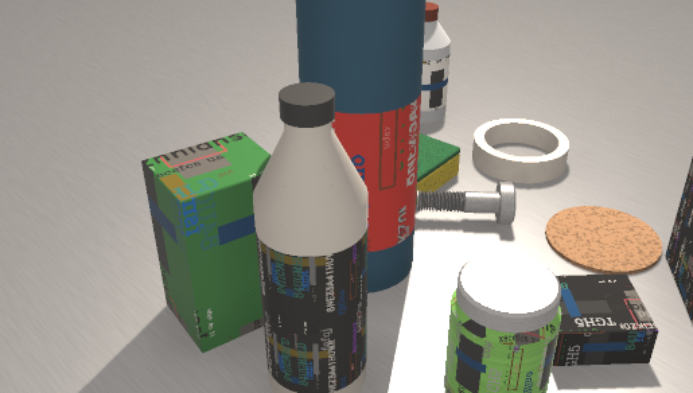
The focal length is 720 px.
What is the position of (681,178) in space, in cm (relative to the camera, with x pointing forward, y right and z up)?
(71.4, 33.6, 1.8)

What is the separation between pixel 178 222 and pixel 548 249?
1.045 ft

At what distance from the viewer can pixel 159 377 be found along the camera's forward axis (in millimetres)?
497

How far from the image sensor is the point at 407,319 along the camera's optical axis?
0.542 m

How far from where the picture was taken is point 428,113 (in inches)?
32.13

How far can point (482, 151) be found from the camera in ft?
2.359

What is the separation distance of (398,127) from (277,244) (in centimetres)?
14.2

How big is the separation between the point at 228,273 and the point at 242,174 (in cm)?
7.1

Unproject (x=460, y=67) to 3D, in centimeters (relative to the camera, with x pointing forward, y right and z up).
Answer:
(96.1, 15.3, 17.2)

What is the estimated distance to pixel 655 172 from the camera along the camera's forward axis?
28.47 inches

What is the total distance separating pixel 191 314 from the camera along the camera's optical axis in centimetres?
50.6

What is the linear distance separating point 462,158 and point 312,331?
36.8 cm

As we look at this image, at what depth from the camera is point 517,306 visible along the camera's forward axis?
410 mm

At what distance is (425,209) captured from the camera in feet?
2.110
